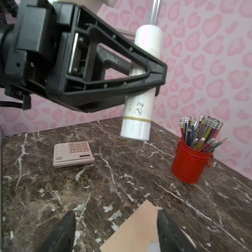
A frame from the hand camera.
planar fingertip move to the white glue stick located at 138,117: right by 2.0 cm / up by 4.2 cm
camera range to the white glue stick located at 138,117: 11.4 cm
